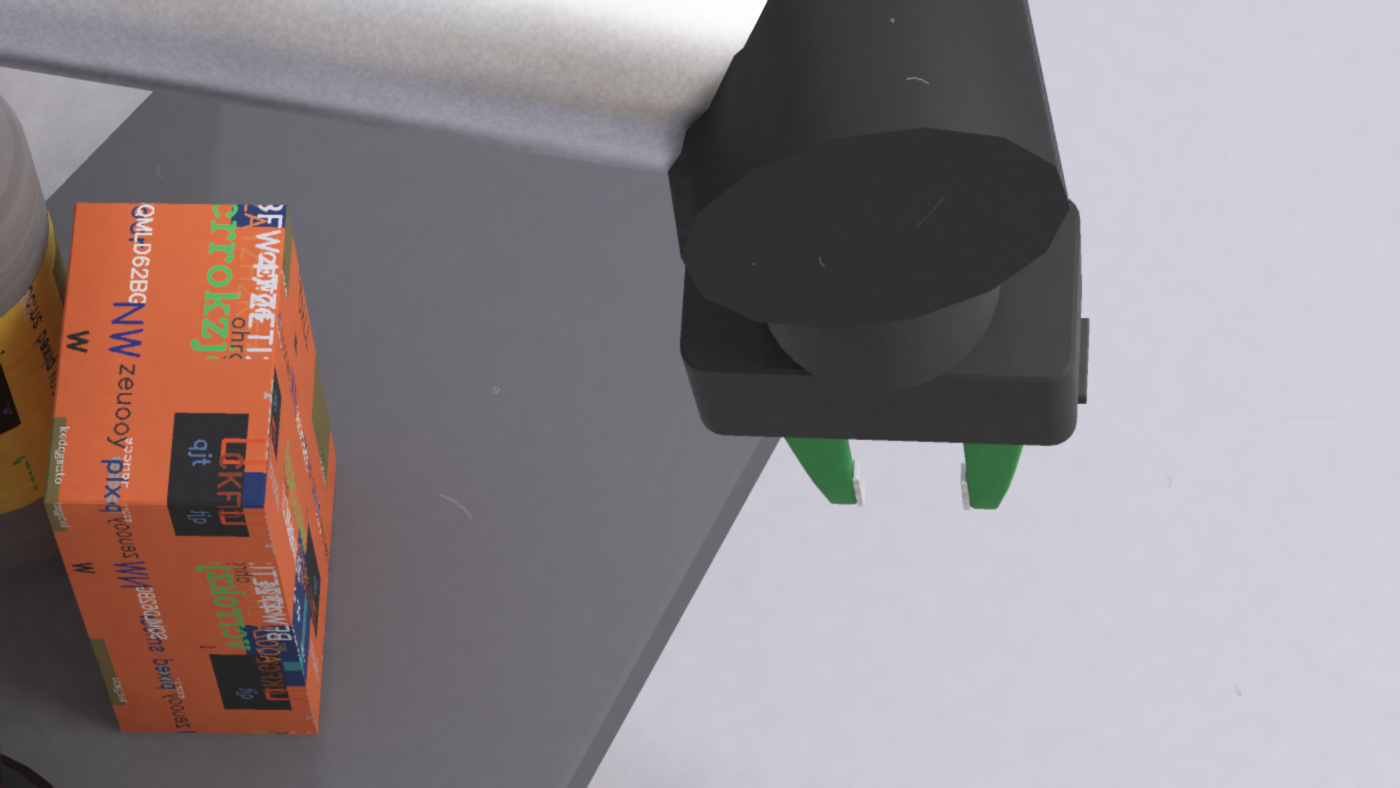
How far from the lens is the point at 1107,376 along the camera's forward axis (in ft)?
6.955

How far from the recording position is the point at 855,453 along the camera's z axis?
210.1 centimetres

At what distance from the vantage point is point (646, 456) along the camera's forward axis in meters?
1.348

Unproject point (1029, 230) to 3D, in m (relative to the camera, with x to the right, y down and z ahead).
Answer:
(0.064, -0.032, 0.806)

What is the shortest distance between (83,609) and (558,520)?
17.9cm

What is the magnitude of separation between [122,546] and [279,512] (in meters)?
0.046

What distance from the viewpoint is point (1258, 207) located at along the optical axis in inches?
85.23

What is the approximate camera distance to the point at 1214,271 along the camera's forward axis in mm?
2147

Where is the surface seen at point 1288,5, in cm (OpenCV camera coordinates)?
(31.4, -20.7, 222.2)

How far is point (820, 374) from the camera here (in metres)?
0.928

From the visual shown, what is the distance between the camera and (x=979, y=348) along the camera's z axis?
0.932 metres

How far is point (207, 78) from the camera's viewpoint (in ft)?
2.536

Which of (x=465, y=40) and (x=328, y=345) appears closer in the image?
(x=465, y=40)

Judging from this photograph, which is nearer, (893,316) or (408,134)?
(893,316)

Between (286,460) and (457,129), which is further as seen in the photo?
(286,460)

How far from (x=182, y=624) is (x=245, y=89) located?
476 millimetres

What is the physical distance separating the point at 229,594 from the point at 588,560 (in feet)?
0.515

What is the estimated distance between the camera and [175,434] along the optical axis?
3.835 ft

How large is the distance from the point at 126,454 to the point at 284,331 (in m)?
0.065

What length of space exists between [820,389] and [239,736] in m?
0.413

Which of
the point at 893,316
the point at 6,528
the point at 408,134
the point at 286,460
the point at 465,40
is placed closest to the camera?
the point at 465,40

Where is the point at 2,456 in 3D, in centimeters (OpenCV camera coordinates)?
(-21.2, 1.9, 126.6)

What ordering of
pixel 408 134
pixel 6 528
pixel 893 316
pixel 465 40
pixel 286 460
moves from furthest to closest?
pixel 408 134 > pixel 6 528 > pixel 286 460 > pixel 893 316 > pixel 465 40
